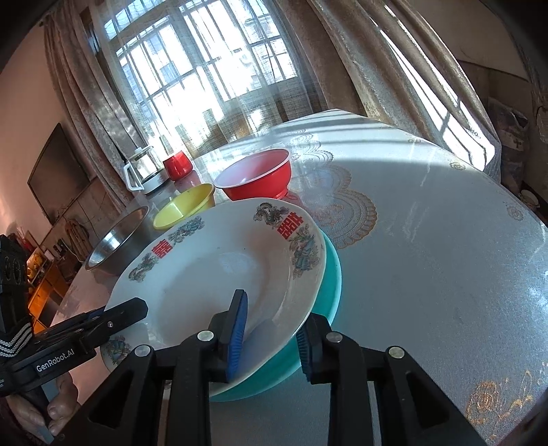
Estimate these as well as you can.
> how much farther is the surface at (389, 288) compared to the surface at (399, 344)
(Unit: inches)
1.3 in
> how much farther is the surface at (205, 123) compared to the surface at (360, 185)
(Unit: inches)
30.3 in
> how much farther is the surface at (246, 165) compared to the surface at (173, 361)
(Unit: inches)
10.1 in
> How far is the surface at (205, 123) to the surface at (173, 361)? (Unit: inches)
48.1 in
> What depth would a depth sensor at the camera report for the surface at (217, 234)? (Unit: inches)
8.1 in
> Could you tell me how far apart the surface at (389, 288) and the surface at (399, 344) really are? (Unit: inches)
1.8 in
